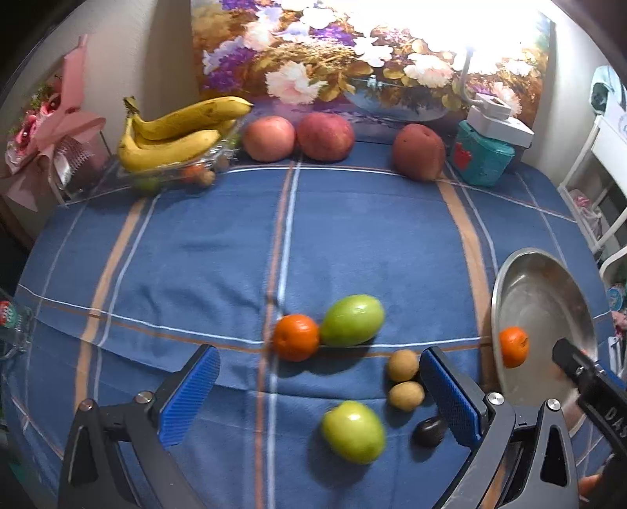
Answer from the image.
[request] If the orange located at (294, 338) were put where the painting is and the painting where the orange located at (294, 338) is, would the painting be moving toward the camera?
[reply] Yes
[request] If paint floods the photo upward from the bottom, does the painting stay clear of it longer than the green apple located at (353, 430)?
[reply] Yes
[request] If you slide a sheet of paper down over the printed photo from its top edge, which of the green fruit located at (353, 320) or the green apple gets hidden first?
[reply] The green fruit
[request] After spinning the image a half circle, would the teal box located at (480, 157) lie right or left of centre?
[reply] Left
